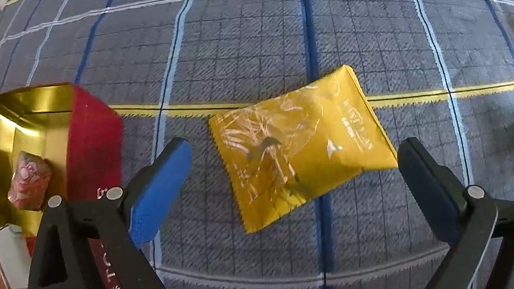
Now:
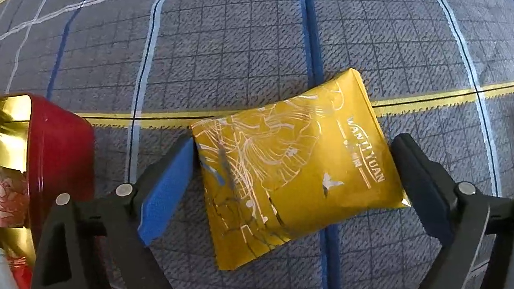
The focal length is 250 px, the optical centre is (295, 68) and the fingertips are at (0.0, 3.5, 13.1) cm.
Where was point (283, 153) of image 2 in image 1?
[296, 127]
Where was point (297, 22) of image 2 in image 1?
[299, 33]
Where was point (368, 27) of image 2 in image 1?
[356, 39]
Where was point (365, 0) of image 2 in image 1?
[355, 16]
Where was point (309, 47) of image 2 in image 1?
[308, 53]
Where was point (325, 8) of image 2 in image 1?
[321, 22]
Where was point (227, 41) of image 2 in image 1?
[242, 47]
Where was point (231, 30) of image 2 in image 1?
[245, 39]
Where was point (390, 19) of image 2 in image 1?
[375, 32]
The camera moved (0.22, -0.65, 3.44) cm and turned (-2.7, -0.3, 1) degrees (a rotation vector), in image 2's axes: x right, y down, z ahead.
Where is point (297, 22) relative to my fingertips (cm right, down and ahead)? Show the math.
In image 1: (299, 33)
Lens distortion: small
Corrected for the turn = (299, 33) rotated by (2.7, 0.3, -1) degrees = (300, 21)
Disparity in x = 300 − 297 = 3 px, too small to triangulate
Depth ≈ 14.7 cm
Right of the camera = (x − centre x) × depth / focal length = (297 − 295) × 14.7 / 250 = 0.1 cm
Down from the camera = (y − centre y) × depth / focal length = (22 − 68) × 14.7 / 250 = -2.7 cm
Offset = (right, down, depth) − fingertips = (0.1, -2.7, 14.7) − (0.0, 3.5, 13.1) = (0.1, -6.2, 1.6) cm
If I closed now, would that point be between the fingertips? no
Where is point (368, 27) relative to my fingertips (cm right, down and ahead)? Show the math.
In image 1: (356, 39)
Lens distortion: small
Corrected for the turn = (356, 39) rotated by (2.7, 0.3, -1) degrees = (357, 26)
Disparity in x = 357 − 368 = -11 px
Pixels from centre = 357 − 295 = 62 px
Depth = (focal length × move right − pixels from centre × move ahead) / disparity = (250 × 0.22 − 62 × 3.44) / (-11) = (55 − 213.28) / (-11) = -158.28 / (-11) = 14.4 cm
Right of the camera ≈ 4.4 cm
Down from the camera ≈ -2.4 cm
Offset = (right, down, depth) − fingertips = (4.4, -2.4, 14.4) − (0.0, 3.5, 13.1) = (4.4, -5.9, 1.3) cm
If I closed now, would that point be between the fingertips? no
